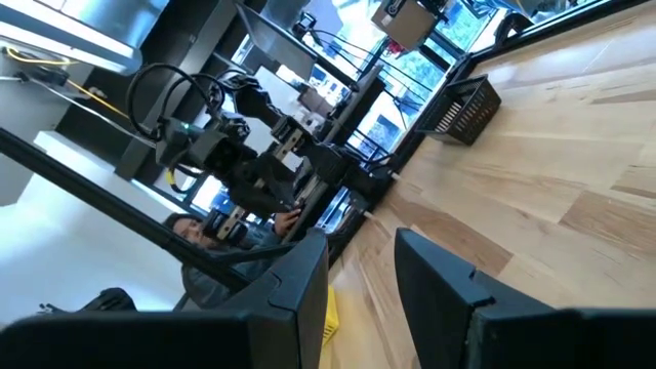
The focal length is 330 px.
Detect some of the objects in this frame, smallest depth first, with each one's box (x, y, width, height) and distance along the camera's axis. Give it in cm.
black plastic basket: [418, 75, 83, 71]; 51.4 cm
computer monitor: [320, 65, 65, 80]; 116.1 cm
cardboard box: [371, 0, 66, 50]; 224.6 cm

